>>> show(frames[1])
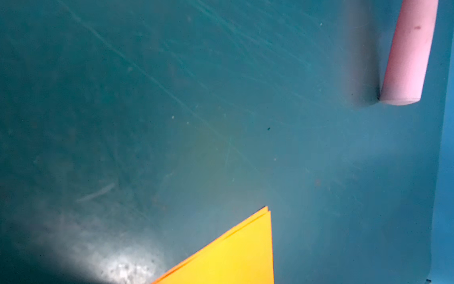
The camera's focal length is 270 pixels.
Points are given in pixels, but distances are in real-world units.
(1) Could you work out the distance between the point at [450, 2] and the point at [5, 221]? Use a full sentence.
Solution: In the real scene, the point at [450, 2] and the point at [5, 221] are separated by 571 millimeters, point to point.
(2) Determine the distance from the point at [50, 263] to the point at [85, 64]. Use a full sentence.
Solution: Measured point to point, the point at [50, 263] and the point at [85, 64] are 51 millimeters apart.
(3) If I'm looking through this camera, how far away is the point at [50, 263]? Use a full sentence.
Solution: Relative to the camera, the point at [50, 263] sits at a depth of 61 millimeters.
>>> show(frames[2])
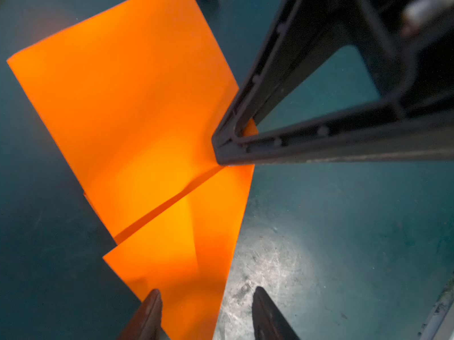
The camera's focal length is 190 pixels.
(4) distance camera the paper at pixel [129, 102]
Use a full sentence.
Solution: The camera is separated from the paper at pixel [129, 102] by 119 millimeters.
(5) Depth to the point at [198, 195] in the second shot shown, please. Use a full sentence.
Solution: Along the camera's viewing axis, the point at [198, 195] in the second shot shown is 123 millimeters out.
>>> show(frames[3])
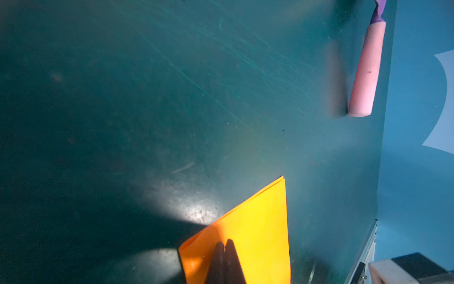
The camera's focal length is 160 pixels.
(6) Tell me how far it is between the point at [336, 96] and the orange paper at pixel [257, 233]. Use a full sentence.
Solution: distance from the point at [336, 96] to the orange paper at pixel [257, 233] is roughly 182 millimeters
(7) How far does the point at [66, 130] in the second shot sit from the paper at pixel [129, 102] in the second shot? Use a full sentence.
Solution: The point at [66, 130] in the second shot lies at a distance from the paper at pixel [129, 102] in the second shot of about 45 millimeters.
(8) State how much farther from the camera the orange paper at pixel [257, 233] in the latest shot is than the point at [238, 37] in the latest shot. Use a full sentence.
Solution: How much farther the orange paper at pixel [257, 233] in the latest shot is than the point at [238, 37] in the latest shot from the camera: 29 millimeters.
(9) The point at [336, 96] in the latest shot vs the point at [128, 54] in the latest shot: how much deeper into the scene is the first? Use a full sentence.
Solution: The camera's distance to the point at [336, 96] in the latest shot is greater than its distance to the point at [128, 54] in the latest shot by 135 millimeters.
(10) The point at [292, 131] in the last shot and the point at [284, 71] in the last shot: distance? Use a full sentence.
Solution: The point at [292, 131] in the last shot and the point at [284, 71] in the last shot sit about 46 millimeters from each other.
